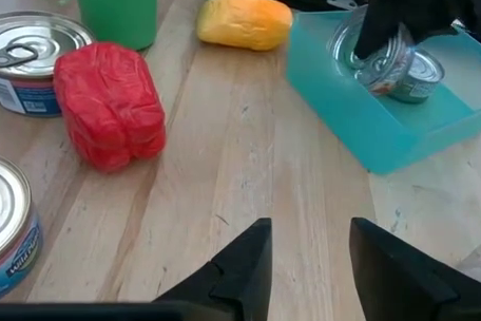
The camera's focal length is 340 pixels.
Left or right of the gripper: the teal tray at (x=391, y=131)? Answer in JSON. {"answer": "right"}
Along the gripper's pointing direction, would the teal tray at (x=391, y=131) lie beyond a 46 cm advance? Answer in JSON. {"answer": false}
